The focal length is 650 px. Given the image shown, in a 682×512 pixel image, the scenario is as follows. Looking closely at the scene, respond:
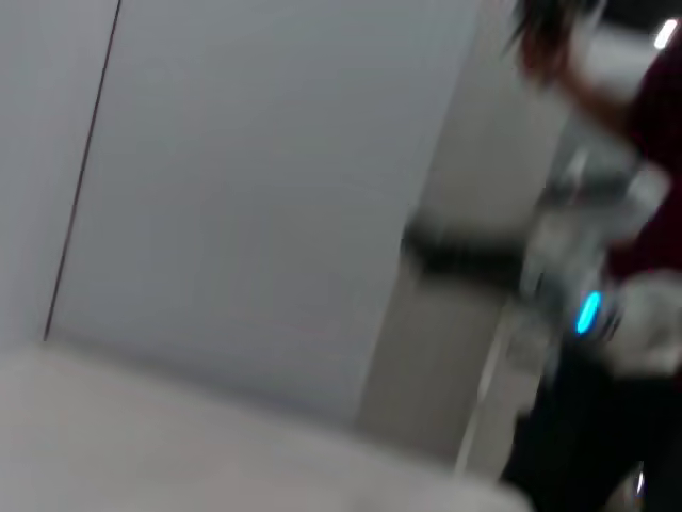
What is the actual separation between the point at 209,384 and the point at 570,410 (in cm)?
53.7

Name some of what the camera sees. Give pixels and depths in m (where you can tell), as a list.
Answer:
- pale wall (266,192): 0.773 m
- blue light (588,314)

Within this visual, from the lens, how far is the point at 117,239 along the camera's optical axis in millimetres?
778

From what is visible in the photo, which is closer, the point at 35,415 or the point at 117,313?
the point at 35,415

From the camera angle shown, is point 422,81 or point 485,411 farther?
point 485,411

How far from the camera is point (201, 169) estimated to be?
757mm

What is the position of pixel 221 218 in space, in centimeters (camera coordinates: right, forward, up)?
(-13.6, 77.9, 4.9)

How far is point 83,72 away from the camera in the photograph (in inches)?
26.65

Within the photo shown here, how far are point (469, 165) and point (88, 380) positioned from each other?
50.66 inches

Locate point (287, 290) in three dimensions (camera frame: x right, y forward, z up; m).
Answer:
(-0.058, 0.801, -0.039)

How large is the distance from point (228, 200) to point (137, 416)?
0.26 meters

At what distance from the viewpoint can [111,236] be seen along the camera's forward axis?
776mm

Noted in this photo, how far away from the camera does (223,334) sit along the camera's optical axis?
0.81 meters

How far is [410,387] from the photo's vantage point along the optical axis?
5.335 ft

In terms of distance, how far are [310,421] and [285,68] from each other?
43.5 centimetres

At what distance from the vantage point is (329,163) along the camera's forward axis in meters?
0.77

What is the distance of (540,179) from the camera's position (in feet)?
5.84
